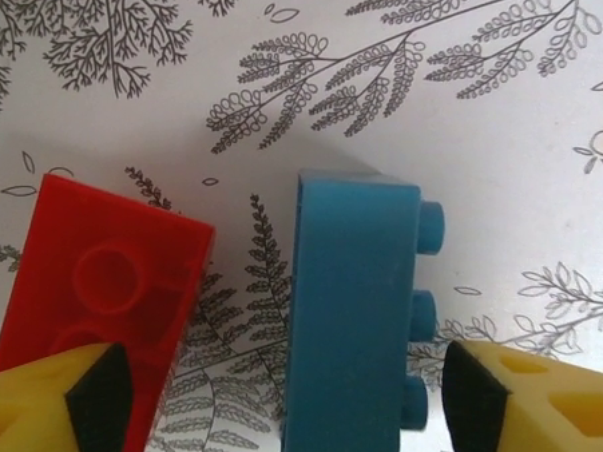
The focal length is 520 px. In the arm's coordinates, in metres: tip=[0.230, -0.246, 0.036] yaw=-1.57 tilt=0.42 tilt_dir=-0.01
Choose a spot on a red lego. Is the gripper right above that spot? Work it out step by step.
Red lego: pixel (106, 294)
Spot straight below the gripper: (285, 366)
Gap right in the image ≈ -0.033 m
Gap up in the image ≈ 0.013 m
Image right, in the arm's axes = (cos(yaw), sin(yaw)) = (cos(-1.57), sin(-1.57)) = (0.001, -1.000)
Image up, in the arm's axes = (-sin(yaw), cos(yaw)) = (1.000, 0.001)
Move = gap right × image right + gap up × image up = -0.033 × (0.001, -1.000) + 0.013 × (1.000, 0.001) = (0.013, 0.033) m
New position = tip + move = (0.230, -0.246) + (0.013, 0.033) = (0.243, -0.213) m
Length of the move = √(0.013² + 0.033²) = 0.035 m
Lined up (within 0.02 m)? 0.035 ≥ 0.02, so no
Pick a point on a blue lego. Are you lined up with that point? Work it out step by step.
Blue lego: pixel (358, 322)
Spot straight below the gripper: (285, 366)
Gap right in the image ≈ 0.013 m
Gap up in the image ≈ 0.008 m
Image right, in the arm's axes = (cos(yaw), sin(yaw)) = (cos(-1.57), sin(-1.57)) = (0.001, -1.000)
Image up, in the arm's axes = (-sin(yaw), cos(yaw)) = (1.000, 0.001)
Move = gap right × image right + gap up × image up = 0.013 × (0.001, -1.000) + 0.008 × (1.000, 0.001) = (0.008, -0.013) m
New position = tip + move = (0.230, -0.246) + (0.008, -0.013) = (0.238, -0.259) m
Length of the move = √(0.008² + (-0.013)²) = 0.015 m
Lined up (within 0.02 m)? 0.015 < 0.02, so yes
